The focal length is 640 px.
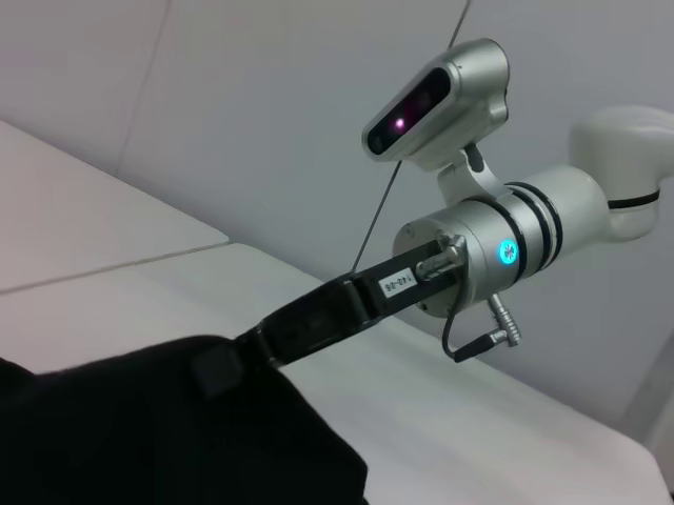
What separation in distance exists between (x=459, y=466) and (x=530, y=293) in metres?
0.349

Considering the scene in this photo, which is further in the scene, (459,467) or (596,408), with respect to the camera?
(596,408)

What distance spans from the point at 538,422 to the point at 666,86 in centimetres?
41.4

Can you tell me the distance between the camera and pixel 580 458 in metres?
0.645

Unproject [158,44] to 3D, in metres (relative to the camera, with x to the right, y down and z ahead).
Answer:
(-0.243, -0.301, 0.918)

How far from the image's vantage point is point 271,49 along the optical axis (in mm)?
874

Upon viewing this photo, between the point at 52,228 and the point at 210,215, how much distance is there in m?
0.293

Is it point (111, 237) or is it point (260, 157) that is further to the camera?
point (260, 157)

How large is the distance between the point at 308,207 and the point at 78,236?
0.319 meters

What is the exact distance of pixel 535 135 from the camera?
793 mm

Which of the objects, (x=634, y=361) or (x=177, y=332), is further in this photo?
(x=634, y=361)

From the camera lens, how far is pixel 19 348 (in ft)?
1.437

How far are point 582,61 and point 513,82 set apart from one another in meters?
0.081

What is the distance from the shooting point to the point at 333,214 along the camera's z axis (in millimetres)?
877

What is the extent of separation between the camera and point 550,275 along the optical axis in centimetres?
80.9

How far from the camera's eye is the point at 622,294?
79.0 cm

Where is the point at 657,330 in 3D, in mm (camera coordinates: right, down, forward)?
(397, 91, 785)

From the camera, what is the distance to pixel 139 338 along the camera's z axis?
51.7cm

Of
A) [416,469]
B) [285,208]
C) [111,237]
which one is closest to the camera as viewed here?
[416,469]

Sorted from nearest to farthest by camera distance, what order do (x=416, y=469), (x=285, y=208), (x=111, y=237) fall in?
1. (x=416, y=469)
2. (x=111, y=237)
3. (x=285, y=208)

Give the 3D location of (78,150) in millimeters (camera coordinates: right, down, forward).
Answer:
(-379, -159, 976)

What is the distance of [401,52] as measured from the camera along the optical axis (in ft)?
2.709

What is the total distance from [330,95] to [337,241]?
0.645ft
